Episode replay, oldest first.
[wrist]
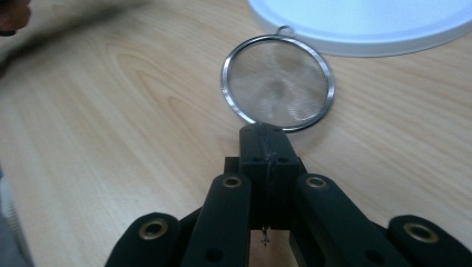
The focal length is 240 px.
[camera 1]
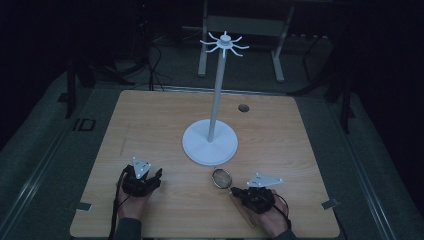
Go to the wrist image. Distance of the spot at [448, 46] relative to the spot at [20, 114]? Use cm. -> 34.4 centimeters
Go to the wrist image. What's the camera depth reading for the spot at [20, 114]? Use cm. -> 21.1 centimeters
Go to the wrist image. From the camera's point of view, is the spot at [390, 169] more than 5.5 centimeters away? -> Yep
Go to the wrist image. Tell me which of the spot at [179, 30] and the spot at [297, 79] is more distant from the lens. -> The spot at [179, 30]
